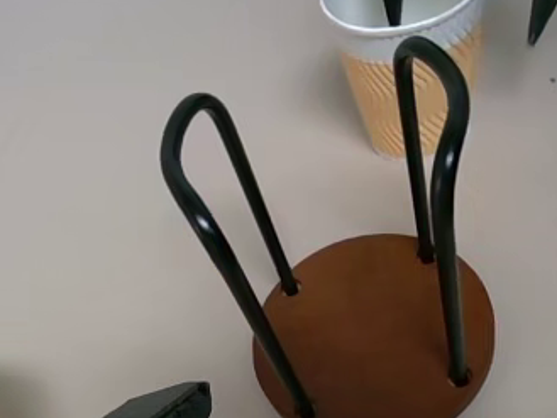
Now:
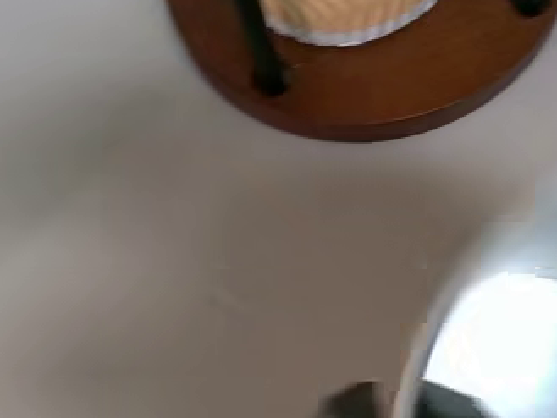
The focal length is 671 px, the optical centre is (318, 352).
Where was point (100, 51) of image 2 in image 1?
[213, 380]
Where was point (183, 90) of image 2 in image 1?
[257, 408]
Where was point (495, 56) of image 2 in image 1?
[438, 408]
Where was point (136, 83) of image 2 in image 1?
[230, 401]
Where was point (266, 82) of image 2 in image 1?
[302, 411]
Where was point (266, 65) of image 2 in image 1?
[300, 402]
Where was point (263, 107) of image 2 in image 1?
out of view
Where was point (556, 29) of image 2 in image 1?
[481, 393]
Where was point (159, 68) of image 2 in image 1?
[245, 393]
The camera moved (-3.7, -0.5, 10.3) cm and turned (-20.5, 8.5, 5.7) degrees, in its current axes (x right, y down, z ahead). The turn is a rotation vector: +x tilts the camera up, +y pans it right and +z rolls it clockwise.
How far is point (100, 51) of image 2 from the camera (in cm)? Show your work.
Match in image 1: (213, 380)
Lens distortion: small
Corrected for the turn = (213, 380) rotated by (20.5, -8.5, -5.7) degrees = (90, 146)
Shift in y = 146 − 51 = 95 px
Pixels from centre = 146 − 352 = -206 px
Depth = (focal length × move down − pixels from centre × move ahead) ÷ shift = (671 × (-0.5) − (-206) × 10.3) ÷ 95 = (-335.5 − (-2121.8)) ÷ 95 = 1786.3 ÷ 95 = 18.8 cm
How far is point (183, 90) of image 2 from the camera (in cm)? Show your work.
Match in image 1: (257, 408)
Lens distortion: small
Corrected for the turn = (257, 408) rotated by (20.5, -8.5, -5.7) degrees = (143, 173)
Shift in y = 173 − 90 = 83 px
Pixels from centre = 173 − 352 = -179 px
Depth = (focal length × move down − pixels from centre × move ahead) ÷ shift = (671 × (-0.5) − (-179) × 10.3) ÷ 83 = (-335.5 − (-1843.7)) ÷ 83 = 1508.2 ÷ 83 = 18.2 cm
